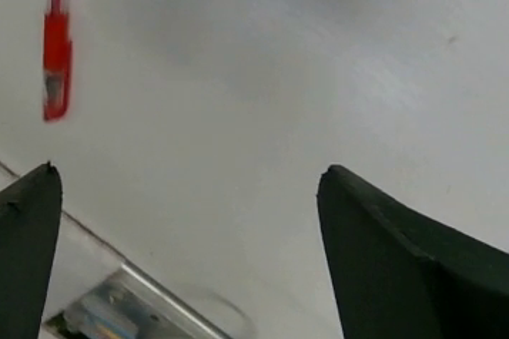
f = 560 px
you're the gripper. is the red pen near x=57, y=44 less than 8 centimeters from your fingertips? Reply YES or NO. NO
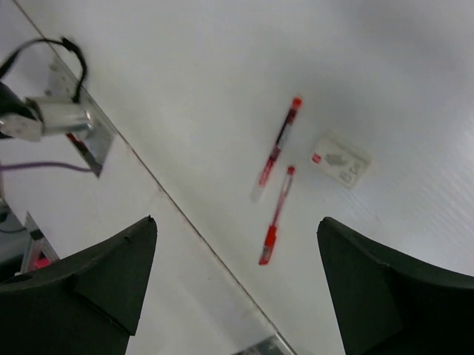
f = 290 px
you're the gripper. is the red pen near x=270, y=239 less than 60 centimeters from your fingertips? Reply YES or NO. YES
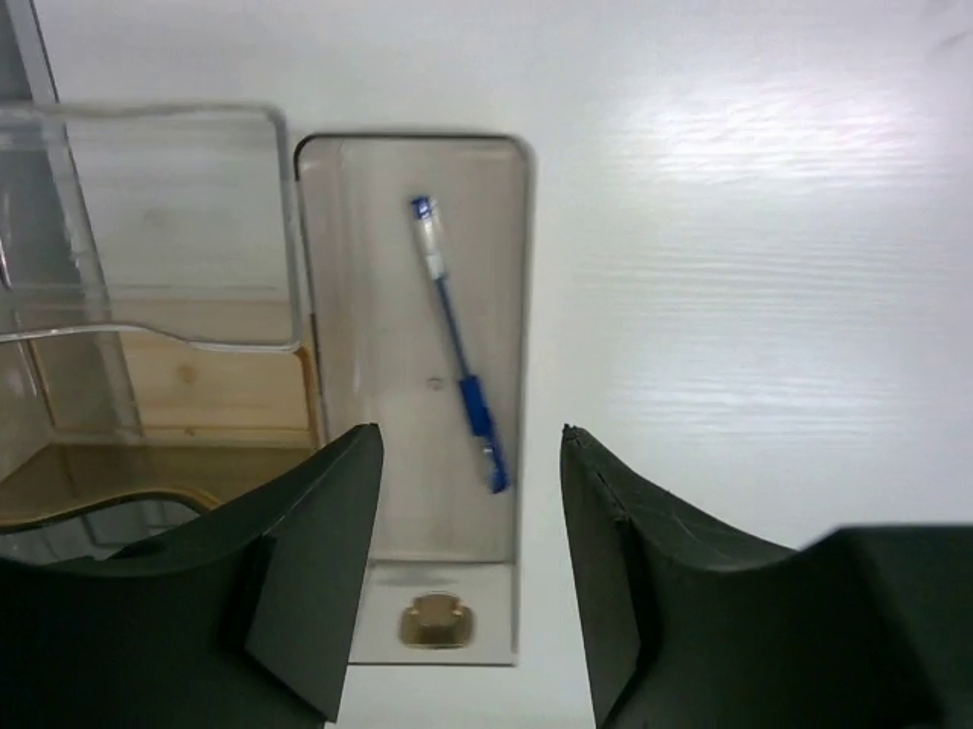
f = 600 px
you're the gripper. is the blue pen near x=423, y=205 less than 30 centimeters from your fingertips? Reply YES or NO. YES
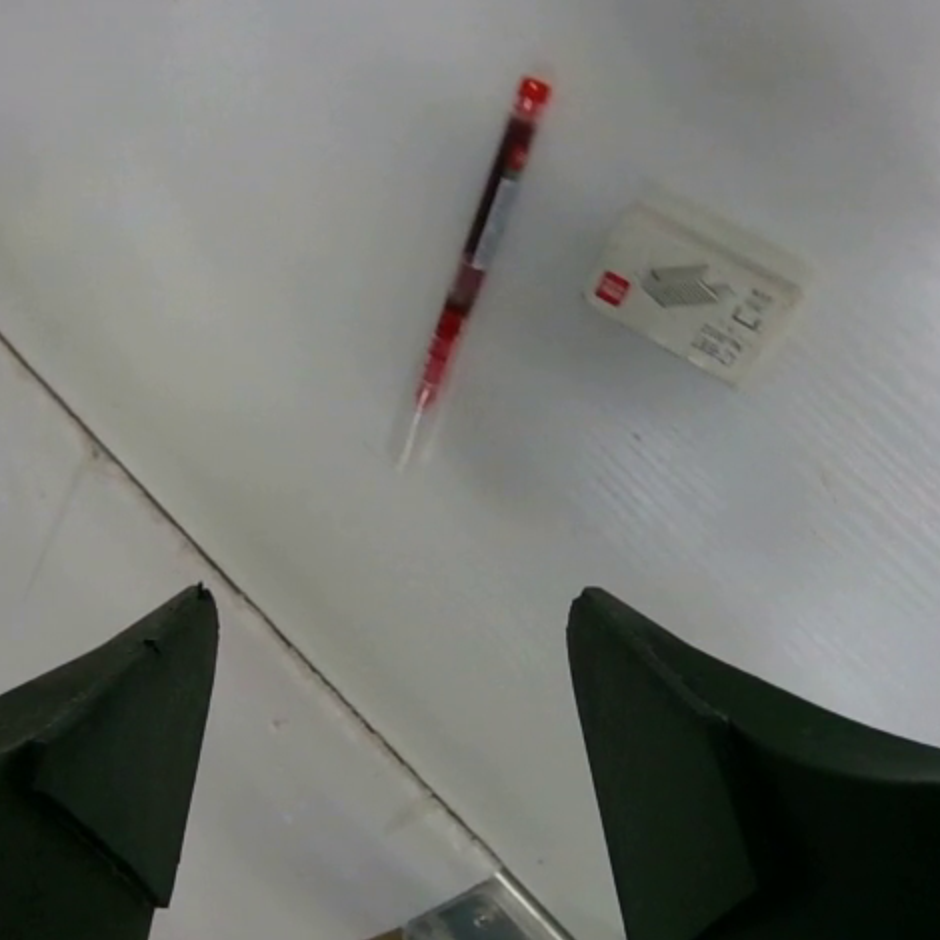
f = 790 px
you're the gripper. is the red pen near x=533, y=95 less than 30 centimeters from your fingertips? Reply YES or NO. YES
